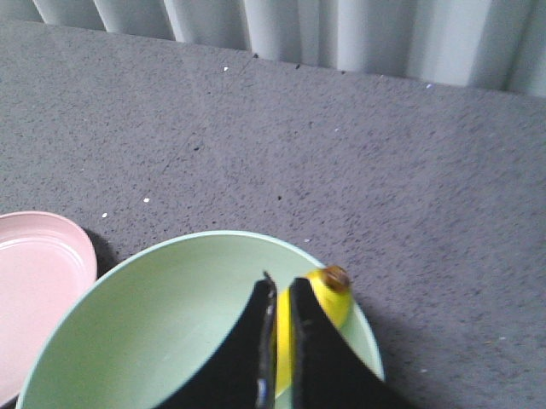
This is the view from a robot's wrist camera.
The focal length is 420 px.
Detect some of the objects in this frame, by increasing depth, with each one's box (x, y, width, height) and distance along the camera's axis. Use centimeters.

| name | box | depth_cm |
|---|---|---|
| yellow toy banana | [276, 266, 77, 130] | 22.5 |
| light green bowl | [16, 231, 367, 178] | 29.9 |
| pink plate | [0, 211, 96, 195] | 39.3 |

